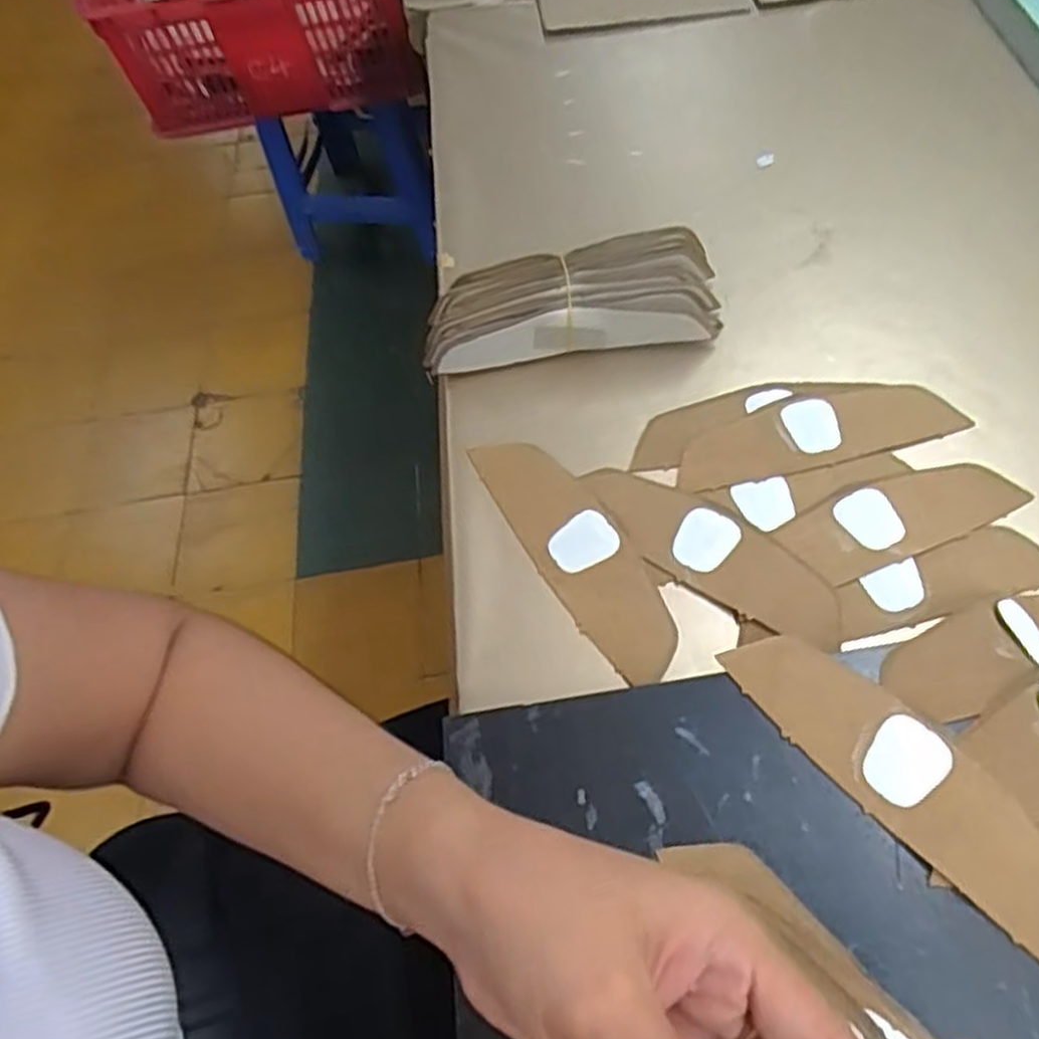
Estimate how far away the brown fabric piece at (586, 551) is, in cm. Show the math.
Edge pixels: (496, 445), (663, 678)
Physical size ~ 17.1 cm
Size in pixels = sqrt((663 - 496)**2 + (678 - 445)**2) = 287 px
Focal length ~ 800 px
Distance = focal length * physical size / size in pixels = 800 * 17.1 / 287 = 47.7 cm
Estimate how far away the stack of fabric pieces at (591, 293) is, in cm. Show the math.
Edge pixels: (430, 319), (714, 282)
Physical size ~ 19.4 cm
Size in pixels = sqrt((714 - 430)**2 + (319 - 282)**2) = 286 px
Distance = focal length * physical size / size in pixels = 800 * 19.4 / 286 = 54.3 cm
